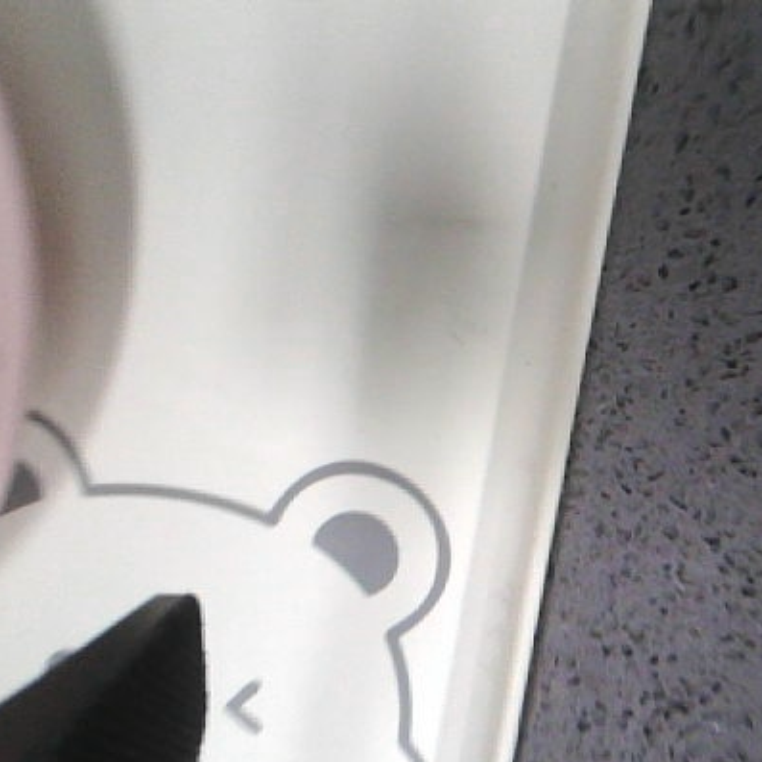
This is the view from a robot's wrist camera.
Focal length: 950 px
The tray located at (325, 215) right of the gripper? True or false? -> False
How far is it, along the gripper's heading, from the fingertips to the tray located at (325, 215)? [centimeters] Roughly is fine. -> 8cm
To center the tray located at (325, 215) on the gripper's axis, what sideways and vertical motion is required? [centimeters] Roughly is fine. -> 3cm left / 5cm up
